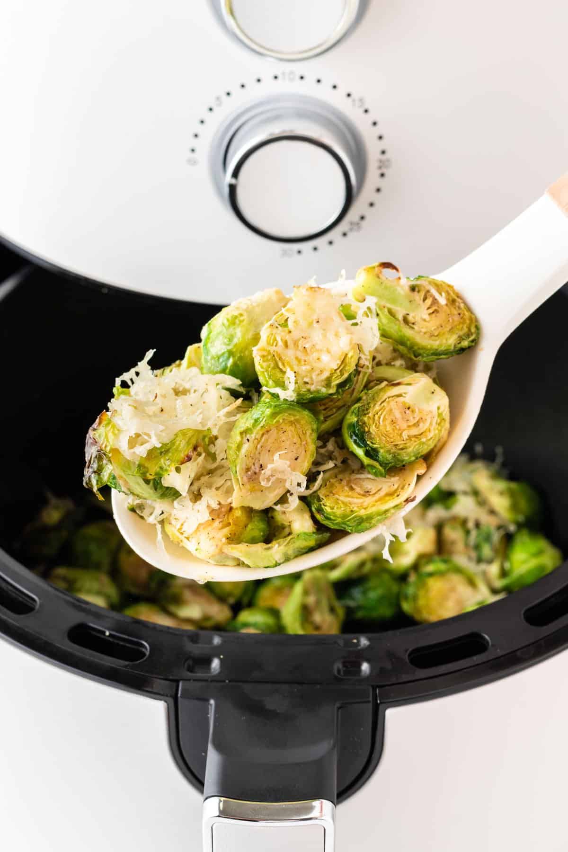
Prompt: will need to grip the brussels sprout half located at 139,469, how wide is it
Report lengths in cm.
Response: The brussels sprout half located at 139,469 is roughly 2.7 cm across.

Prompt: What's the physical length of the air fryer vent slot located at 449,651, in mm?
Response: The object referred to as the air fryer vent slot located at 449,651 is roughly 26 mm long.

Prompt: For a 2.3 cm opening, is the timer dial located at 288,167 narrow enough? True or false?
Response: false

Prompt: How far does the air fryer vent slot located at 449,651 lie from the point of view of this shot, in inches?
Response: The air fryer vent slot located at 449,651 has a depth from the camera of 15.1 in.

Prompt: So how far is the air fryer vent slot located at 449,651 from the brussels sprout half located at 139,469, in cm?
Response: Measured in 3D, the distance from the air fryer vent slot located at 449,651 to the brussels sprout half located at 139,469 is 11.4 cm.

